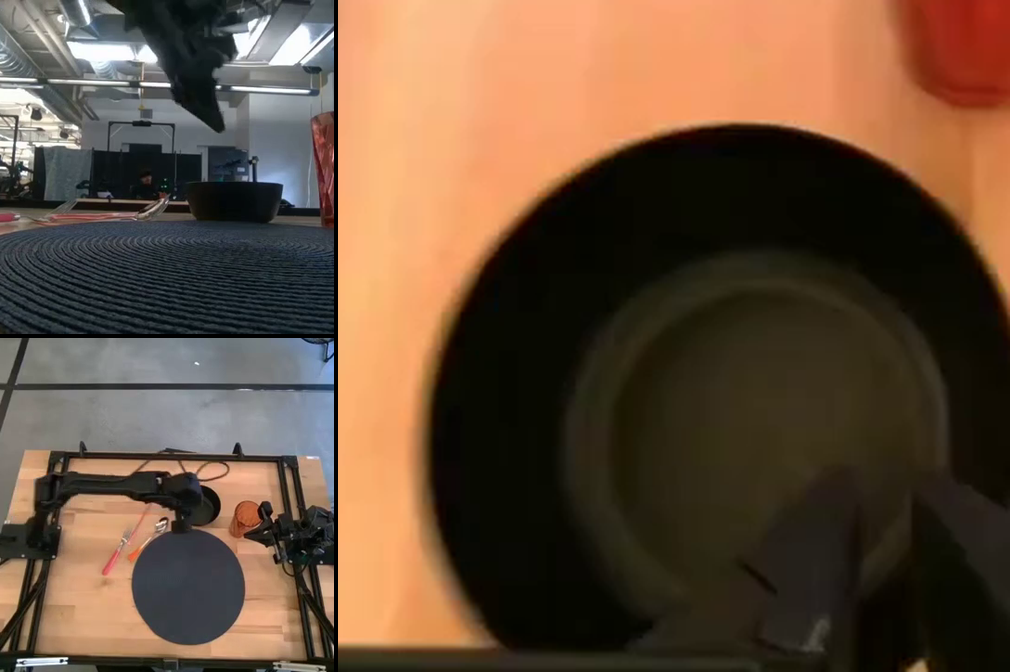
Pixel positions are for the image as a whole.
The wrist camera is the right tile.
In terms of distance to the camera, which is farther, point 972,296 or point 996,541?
point 972,296

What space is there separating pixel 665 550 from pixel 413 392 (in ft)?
0.363

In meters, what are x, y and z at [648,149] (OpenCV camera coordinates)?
(-0.006, -0.050, 0.215)

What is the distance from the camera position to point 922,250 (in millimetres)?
204

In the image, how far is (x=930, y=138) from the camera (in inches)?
9.94

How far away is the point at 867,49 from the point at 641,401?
14.5cm

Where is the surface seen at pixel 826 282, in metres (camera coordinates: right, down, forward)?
(0.048, -0.017, 0.238)

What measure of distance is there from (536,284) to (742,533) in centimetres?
9.6

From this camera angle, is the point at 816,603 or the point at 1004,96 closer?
the point at 816,603

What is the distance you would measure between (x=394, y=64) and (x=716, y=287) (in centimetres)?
17.5

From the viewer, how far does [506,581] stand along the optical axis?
212 mm

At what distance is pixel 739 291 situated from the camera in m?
0.249

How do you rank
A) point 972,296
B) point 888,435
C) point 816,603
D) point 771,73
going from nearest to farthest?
point 816,603
point 972,296
point 888,435
point 771,73

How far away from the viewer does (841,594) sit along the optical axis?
66mm

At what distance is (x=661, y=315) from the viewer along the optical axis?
9.95 inches

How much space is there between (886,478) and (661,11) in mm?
193

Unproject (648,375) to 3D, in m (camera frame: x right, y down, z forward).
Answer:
(-0.007, 0.013, 0.254)

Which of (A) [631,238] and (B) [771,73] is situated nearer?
(A) [631,238]

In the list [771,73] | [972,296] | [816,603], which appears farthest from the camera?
[771,73]

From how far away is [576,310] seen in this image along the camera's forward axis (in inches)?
9.55

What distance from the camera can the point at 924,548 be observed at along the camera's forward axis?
8.5 centimetres

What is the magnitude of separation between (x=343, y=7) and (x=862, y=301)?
255 mm

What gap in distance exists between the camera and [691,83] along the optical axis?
28.8 cm
